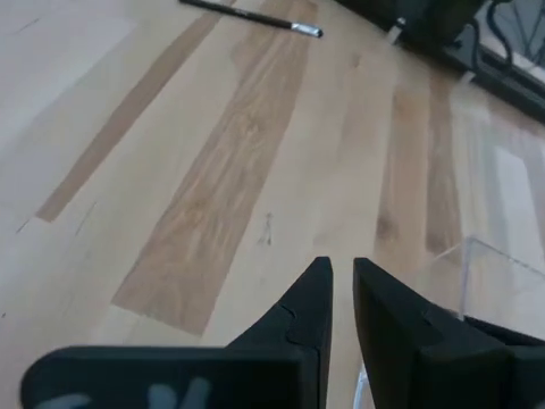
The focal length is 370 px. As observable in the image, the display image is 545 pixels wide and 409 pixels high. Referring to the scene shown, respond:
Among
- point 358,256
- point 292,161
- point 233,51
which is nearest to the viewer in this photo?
point 358,256

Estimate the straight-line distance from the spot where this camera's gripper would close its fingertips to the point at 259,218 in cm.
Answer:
12.9

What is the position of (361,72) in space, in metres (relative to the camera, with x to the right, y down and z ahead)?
(0.090, -0.133, 0.364)

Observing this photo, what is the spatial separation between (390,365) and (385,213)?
214 mm

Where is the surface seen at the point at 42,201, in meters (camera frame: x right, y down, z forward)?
(-0.115, -0.001, 0.196)

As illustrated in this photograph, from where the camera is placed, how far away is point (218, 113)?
0.27 m

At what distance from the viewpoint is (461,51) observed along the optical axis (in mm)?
420

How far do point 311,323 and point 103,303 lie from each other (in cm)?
14.4

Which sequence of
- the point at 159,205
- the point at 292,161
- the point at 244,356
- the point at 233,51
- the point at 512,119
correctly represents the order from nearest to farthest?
the point at 244,356
the point at 159,205
the point at 292,161
the point at 233,51
the point at 512,119

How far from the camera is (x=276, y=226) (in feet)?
0.77

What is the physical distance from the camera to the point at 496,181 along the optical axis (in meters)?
0.35

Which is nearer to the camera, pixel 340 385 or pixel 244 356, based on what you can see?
pixel 244 356

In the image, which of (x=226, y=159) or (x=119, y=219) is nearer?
(x=119, y=219)

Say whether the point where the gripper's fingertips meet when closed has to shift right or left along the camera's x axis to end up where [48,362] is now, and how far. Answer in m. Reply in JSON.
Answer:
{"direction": "left", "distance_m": 0.043}

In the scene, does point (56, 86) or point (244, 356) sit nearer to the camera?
point (244, 356)

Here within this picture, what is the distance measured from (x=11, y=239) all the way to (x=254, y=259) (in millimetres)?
118

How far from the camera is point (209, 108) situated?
0.27 metres

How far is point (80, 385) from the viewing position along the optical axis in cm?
3.9

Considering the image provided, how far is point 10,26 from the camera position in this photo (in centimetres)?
24.7

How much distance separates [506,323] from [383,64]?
27.7 cm

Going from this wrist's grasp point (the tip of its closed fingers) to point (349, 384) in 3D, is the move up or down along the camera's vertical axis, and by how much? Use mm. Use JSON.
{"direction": "down", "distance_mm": 79}

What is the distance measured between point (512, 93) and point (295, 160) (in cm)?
35.3

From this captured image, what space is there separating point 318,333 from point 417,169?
282 mm

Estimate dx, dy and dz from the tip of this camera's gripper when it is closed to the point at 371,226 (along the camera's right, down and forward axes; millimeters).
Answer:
(51, -3, 154)

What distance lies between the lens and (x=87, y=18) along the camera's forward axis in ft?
0.90

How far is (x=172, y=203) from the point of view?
0.718 ft

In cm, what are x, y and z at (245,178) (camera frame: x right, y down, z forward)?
(-1.7, -1.7, 24.6)
